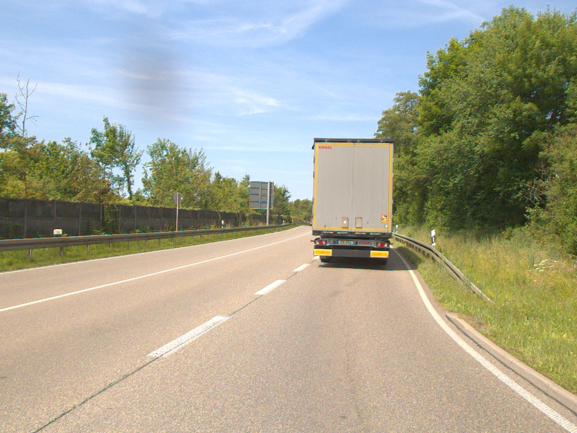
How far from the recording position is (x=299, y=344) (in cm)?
767

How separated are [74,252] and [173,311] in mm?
12972

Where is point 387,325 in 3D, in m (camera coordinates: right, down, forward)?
(1.51, 1.57, 9.41)

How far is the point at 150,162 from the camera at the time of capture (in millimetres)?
46905

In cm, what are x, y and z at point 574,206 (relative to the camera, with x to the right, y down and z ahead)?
(942, -30, 2067)

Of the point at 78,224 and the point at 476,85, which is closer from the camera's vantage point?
the point at 78,224

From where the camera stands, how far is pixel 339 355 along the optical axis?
7.11 metres

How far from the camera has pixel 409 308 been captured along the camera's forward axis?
1117 centimetres

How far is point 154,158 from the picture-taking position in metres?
45.1

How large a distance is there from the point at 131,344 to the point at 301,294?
5.85 m

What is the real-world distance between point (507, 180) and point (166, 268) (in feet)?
59.9

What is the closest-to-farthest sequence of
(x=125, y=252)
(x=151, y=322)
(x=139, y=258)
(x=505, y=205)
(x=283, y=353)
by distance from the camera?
(x=283, y=353), (x=151, y=322), (x=139, y=258), (x=125, y=252), (x=505, y=205)

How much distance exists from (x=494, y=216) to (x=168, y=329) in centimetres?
3082

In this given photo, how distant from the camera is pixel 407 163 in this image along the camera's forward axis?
184 feet

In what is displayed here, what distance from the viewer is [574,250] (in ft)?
67.4

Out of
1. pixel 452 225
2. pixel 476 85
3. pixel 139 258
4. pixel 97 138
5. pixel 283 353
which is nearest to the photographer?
pixel 283 353

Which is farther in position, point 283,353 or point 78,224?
point 78,224

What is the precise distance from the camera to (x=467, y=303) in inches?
435

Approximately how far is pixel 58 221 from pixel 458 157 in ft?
63.3

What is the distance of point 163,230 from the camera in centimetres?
3545

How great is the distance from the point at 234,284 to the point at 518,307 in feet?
21.5

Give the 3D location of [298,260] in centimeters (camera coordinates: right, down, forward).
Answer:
(38, 157, 2284)

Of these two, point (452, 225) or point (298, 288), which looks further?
point (452, 225)
